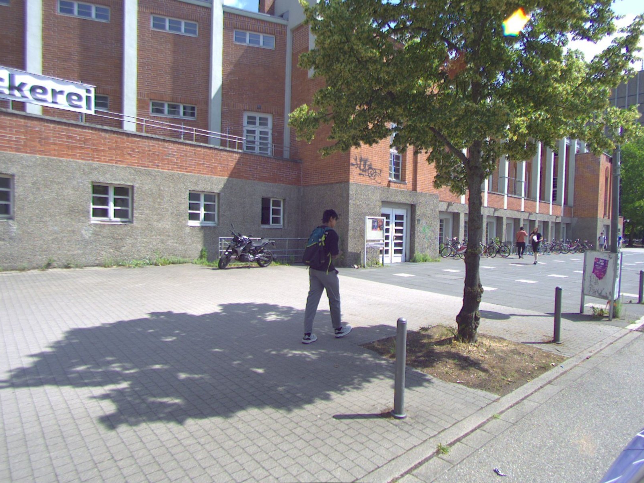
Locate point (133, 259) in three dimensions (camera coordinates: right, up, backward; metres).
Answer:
(-5.92, -0.53, -12.69)

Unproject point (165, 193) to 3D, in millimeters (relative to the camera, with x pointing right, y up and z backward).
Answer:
(-5177, 1529, -13324)

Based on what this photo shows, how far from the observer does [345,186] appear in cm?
1504

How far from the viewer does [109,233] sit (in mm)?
12261

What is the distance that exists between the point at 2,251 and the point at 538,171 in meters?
33.9

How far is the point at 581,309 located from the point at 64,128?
13829 millimetres

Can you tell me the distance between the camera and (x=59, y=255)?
37.6ft

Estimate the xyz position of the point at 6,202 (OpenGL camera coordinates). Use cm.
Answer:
(-844, 101, -1082)

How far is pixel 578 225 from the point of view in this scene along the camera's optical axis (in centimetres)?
3758

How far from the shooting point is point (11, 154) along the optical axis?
35.0ft

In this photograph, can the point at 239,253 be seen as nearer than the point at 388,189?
Yes

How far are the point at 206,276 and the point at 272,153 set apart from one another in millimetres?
8135

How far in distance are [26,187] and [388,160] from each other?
1220 cm

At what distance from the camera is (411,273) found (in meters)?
13.2

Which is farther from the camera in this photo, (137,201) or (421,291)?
(137,201)

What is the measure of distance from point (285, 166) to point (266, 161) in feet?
3.02

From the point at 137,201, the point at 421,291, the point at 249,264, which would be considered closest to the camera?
the point at 421,291

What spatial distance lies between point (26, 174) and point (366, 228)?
1042cm

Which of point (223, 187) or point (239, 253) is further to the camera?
point (223, 187)

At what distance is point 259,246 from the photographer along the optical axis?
13.1 m

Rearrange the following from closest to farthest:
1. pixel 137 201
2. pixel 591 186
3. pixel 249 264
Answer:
pixel 137 201 < pixel 249 264 < pixel 591 186

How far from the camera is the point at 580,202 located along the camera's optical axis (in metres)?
37.4

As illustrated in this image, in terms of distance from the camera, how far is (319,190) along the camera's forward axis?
16.2 meters
